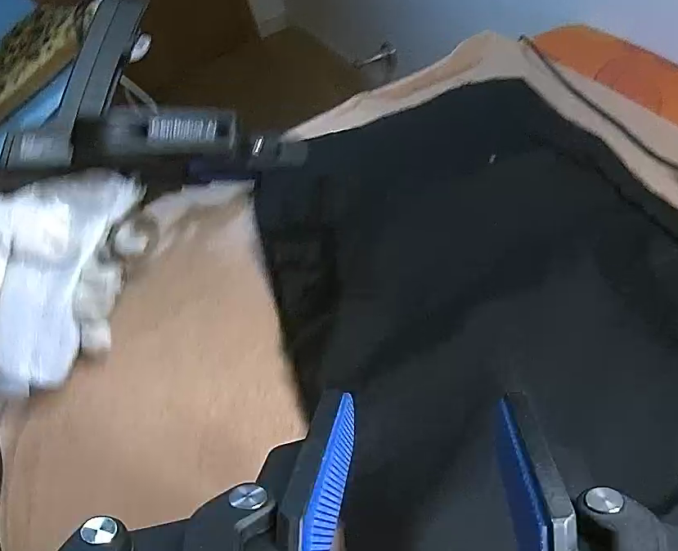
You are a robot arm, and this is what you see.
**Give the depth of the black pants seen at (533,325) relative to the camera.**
That's 20.3 centimeters.

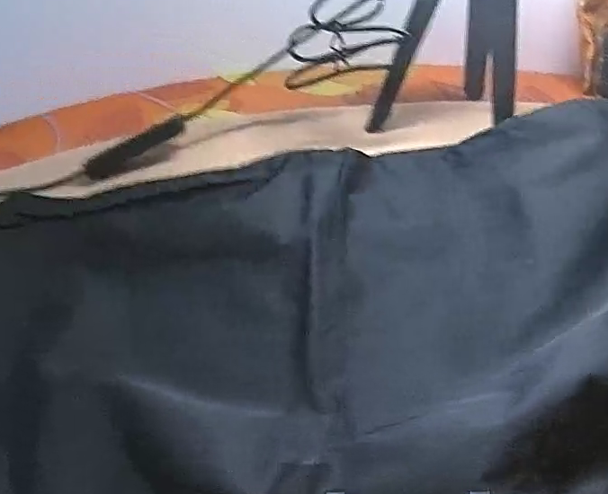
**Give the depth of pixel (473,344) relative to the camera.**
That's 21.8 centimeters.

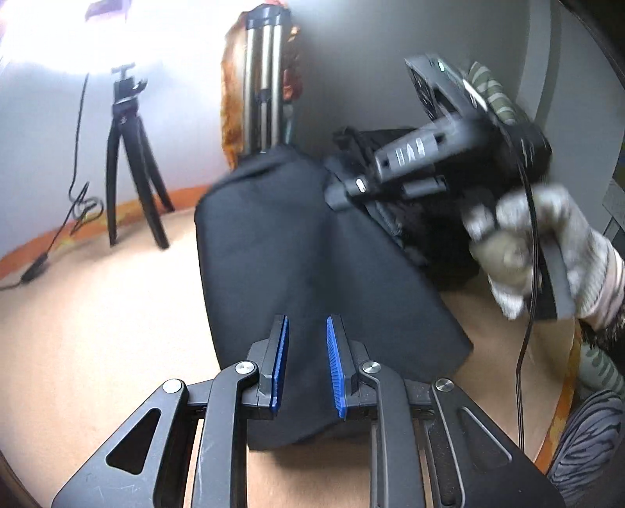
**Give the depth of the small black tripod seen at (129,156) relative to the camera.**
That's 18.2 centimeters.

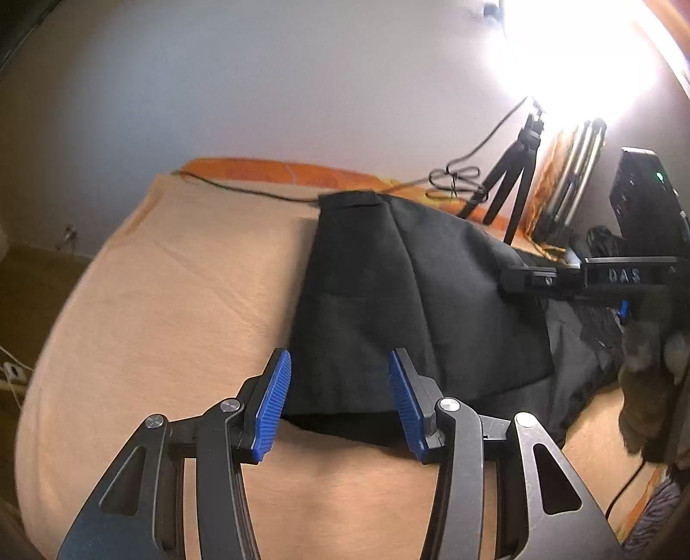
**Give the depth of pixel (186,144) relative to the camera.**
That's 35.2 centimeters.

